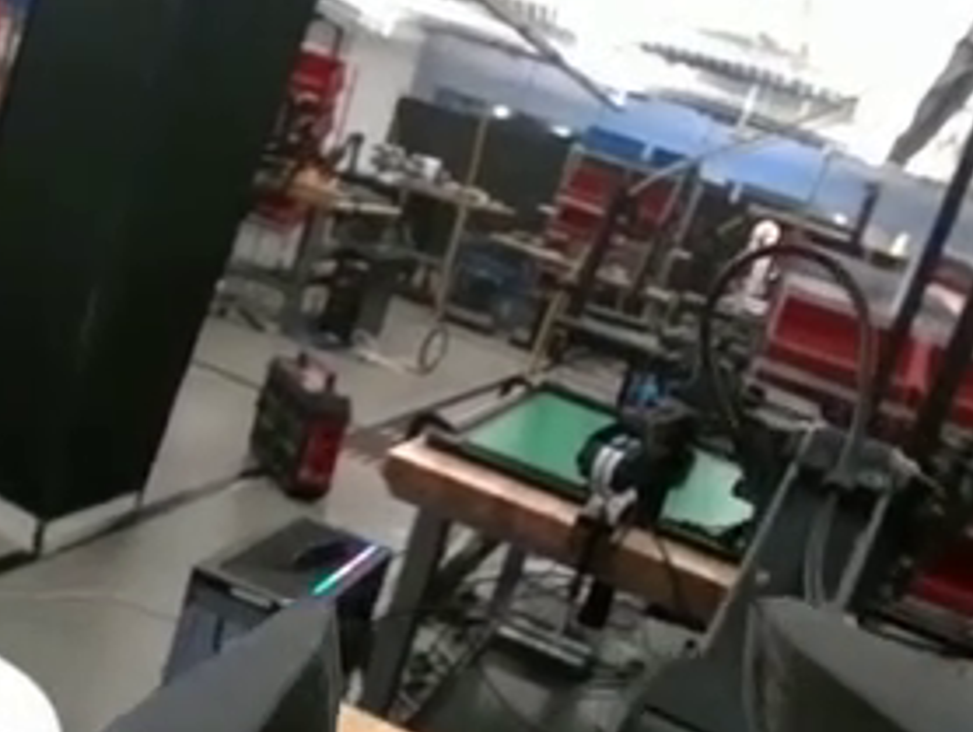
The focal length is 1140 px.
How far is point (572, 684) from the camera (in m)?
2.725
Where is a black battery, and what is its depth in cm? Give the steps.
Position in the image: (302, 415)
Endpoints: (280, 486), (317, 362)
Apparent size = √((317 − 280)² + (486 − 362)²) = 129 px
Actual size ≈ 48.7 cm
Depth = focal length × actual size / apparent size = 1140 × 48.7 / 129 = 430.4 cm
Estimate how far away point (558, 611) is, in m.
3.090
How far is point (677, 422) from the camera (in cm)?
187.2
